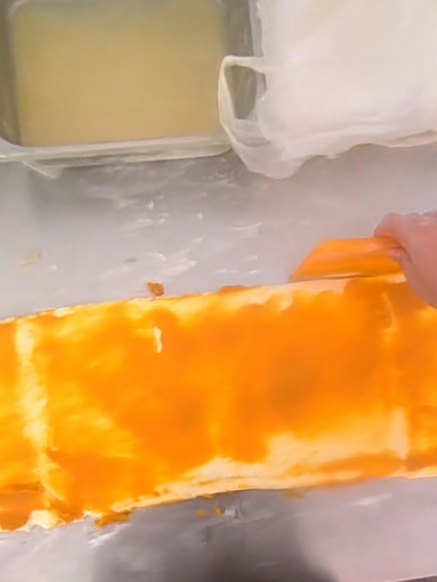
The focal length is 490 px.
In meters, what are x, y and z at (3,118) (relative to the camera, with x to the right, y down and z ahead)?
(-0.252, -0.196, 0.628)

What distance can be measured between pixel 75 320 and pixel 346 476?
401 mm

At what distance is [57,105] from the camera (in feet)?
2.272

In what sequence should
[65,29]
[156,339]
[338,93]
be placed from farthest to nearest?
[65,29]
[156,339]
[338,93]

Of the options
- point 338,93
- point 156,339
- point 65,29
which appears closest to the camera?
point 338,93

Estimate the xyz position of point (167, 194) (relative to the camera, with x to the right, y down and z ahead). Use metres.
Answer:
(-0.066, -0.121, 0.677)

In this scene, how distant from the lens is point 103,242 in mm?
657

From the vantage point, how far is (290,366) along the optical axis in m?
0.627

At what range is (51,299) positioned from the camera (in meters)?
0.637

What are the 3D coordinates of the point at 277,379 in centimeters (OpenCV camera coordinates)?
(7.6, 11.7, 62.5)

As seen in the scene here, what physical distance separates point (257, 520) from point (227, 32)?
0.641m

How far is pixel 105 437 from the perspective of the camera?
23.55 inches

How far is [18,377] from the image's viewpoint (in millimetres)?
608

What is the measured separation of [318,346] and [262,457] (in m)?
0.161

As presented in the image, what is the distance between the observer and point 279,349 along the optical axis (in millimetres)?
632

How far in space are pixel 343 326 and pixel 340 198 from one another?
0.579ft

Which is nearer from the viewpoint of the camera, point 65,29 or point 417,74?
point 417,74

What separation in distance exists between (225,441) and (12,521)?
0.923ft

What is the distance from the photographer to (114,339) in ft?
2.038

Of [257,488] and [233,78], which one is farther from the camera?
[233,78]

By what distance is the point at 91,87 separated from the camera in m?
0.709

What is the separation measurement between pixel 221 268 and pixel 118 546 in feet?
1.252

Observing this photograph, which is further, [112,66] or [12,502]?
[112,66]
